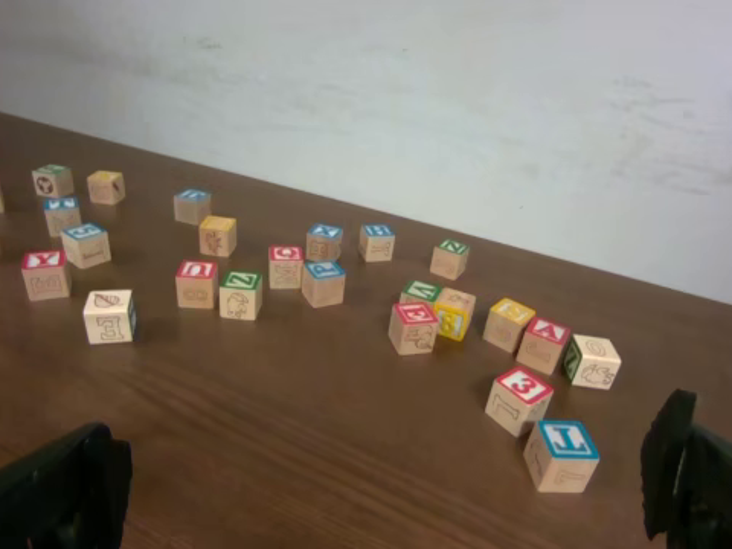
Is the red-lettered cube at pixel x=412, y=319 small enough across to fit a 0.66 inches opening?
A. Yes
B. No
B.

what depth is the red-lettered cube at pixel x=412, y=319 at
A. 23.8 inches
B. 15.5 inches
B.

